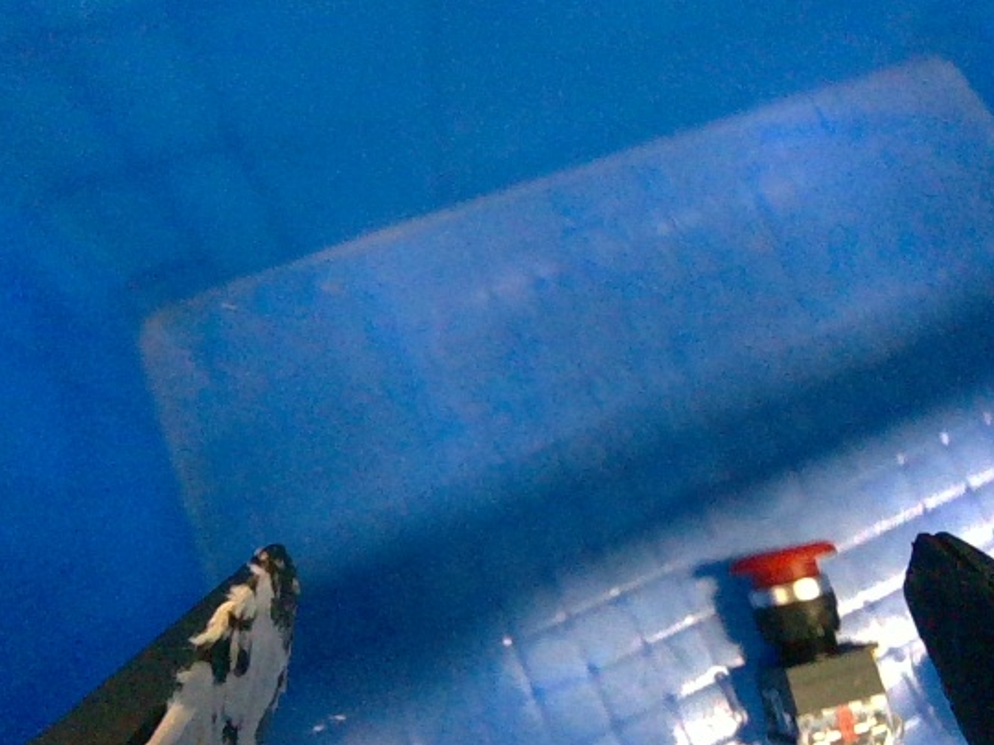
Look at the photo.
In this wrist-cam shot, is the round red-capped push button at [783, 565] on the left or the right side of the fingers? Reply in plain English.
=> Easy: right.
Question for the scene: gripper goes 20 centimeters ahead in its facing direction — is the round red-capped push button at [783, 565] still beyond it?
=> Nope.
